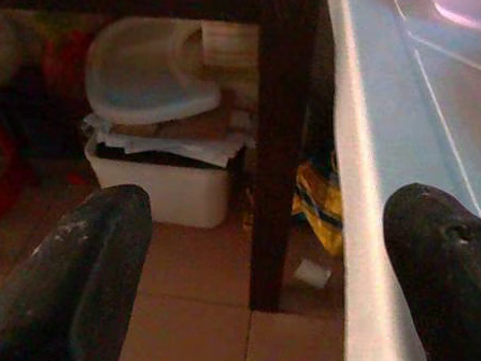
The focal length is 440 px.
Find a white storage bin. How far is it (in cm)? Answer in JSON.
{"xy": [186, 195], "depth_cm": 90.4}
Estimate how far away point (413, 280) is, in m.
0.087
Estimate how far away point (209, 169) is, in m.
0.849
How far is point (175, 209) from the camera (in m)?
0.940
